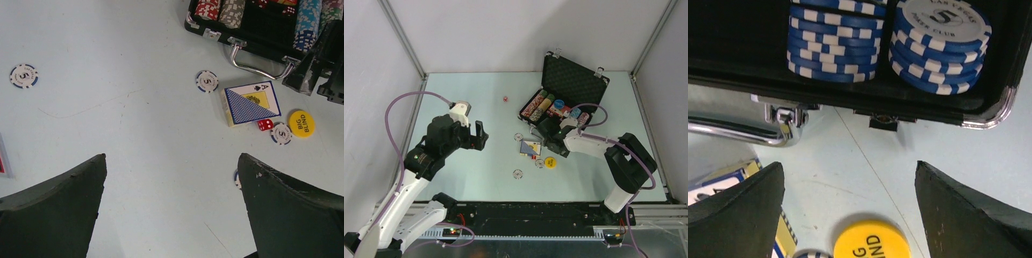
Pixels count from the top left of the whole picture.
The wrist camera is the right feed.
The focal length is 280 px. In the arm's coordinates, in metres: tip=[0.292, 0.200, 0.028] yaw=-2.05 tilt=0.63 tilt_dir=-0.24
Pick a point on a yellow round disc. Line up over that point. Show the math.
Yellow round disc: at (873, 254)
Going straight down, the gripper lands at: (854, 158)
Offset right in the image: about 0.013 m
Offset up in the image: about -0.063 m
Image right, in the arm's axes = (cos(yaw), sin(yaw)) = (cos(-2.05), sin(-2.05)) = (-0.461, -0.887)
Image up, in the arm's axes = (-sin(yaw), cos(yaw)) = (0.887, -0.461)
Move = offset right * image right + offset up * image up = 0.013 * (-0.461, -0.887) + (-0.063) * (0.887, -0.461) = (-0.062, 0.018) m
Goal = tip + move = (0.292, 0.200) + (-0.062, 0.018) = (0.230, 0.218) m
Length of the move = sqrt((-0.062)^2 + 0.018^2) = 0.065 m
Lined up to begin with (within 0.02 m)? 0.065 >= 0.02, so no
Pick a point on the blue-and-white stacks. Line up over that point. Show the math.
Blue-and-white stacks: at (938, 33)
Going straight down, the gripper lands at: (854, 158)
Offset right in the image: about 0.039 m
Offset up in the image: about 0.066 m
Image right, in the arm's axes = (cos(yaw), sin(yaw)) = (cos(-2.05), sin(-2.05)) = (-0.461, -0.887)
Image up, in the arm's axes = (-sin(yaw), cos(yaw)) = (0.887, -0.461)
Move = offset right * image right + offset up * image up = 0.039 * (-0.461, -0.887) + 0.066 * (0.887, -0.461) = (0.041, -0.065) m
Goal = tip + move = (0.292, 0.200) + (0.041, -0.065) = (0.333, 0.135) m
Length of the move = sqrt(0.041^2 + (-0.065)^2) = 0.077 m
Lined up to begin with (within 0.02 m)? 0.077 >= 0.02, so no
